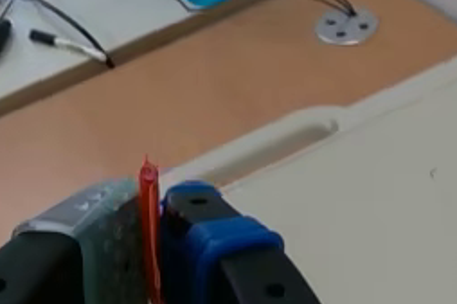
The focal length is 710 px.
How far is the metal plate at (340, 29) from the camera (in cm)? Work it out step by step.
True size ≈ 7.2 cm
Edges: (317, 26), (376, 26)
Size in pixels = 376 - 317 = 59 px
Depth = focal length × true size / size in pixels = 710 × 7.2 / 59 = 86.6 cm
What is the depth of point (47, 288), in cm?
9.2
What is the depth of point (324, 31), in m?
0.86
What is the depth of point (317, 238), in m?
0.36
